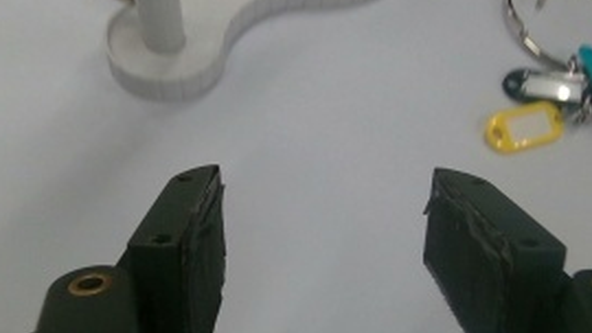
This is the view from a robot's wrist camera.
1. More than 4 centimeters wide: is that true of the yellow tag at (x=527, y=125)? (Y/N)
N.
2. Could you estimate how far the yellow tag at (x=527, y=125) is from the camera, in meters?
0.250 meters.
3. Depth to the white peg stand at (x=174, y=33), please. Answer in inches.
8.9 inches.
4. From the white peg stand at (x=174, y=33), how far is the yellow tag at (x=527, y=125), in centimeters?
18.6 centimeters.
